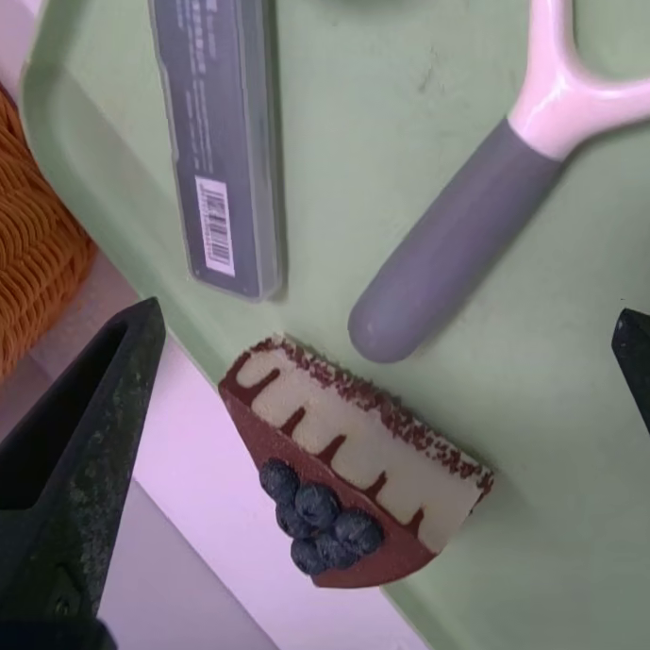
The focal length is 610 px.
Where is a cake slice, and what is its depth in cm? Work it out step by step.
Location: (375, 487)
Endpoints: (219, 390), (438, 553)
Size in the image = √((438 − 219)² + (553 − 390)²) = 273 px
Real size ≈ 9.0 cm
Distance = focal length × real size ÷ size in the image = 610 × 9.0 ÷ 273 = 20.1 cm
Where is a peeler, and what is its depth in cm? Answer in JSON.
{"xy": [573, 105], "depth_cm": 13.0}
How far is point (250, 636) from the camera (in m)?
0.40
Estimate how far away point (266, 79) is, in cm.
17.9
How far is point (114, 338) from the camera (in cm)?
10.6
